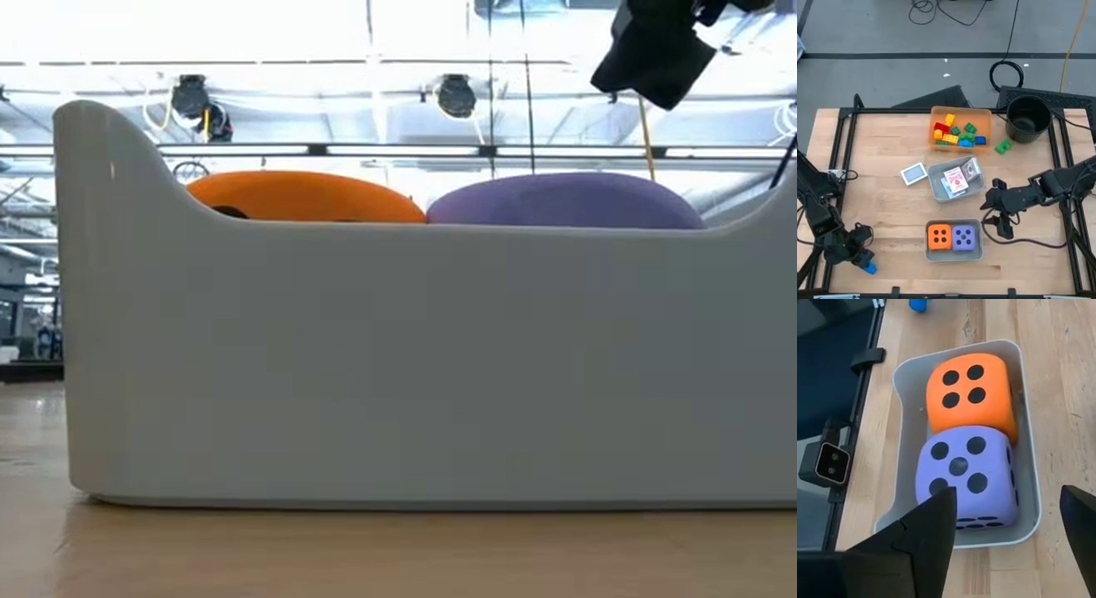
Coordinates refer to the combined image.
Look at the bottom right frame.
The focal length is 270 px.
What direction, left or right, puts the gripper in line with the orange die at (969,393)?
Left.

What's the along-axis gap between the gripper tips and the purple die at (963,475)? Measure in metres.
Approximately 0.097 m.

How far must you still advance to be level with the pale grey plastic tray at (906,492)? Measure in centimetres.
Approximately 14.4 cm.

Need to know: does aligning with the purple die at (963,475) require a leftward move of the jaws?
Yes.

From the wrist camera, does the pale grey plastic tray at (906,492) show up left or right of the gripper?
Left.

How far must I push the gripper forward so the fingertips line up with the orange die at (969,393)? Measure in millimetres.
Approximately 150 mm.

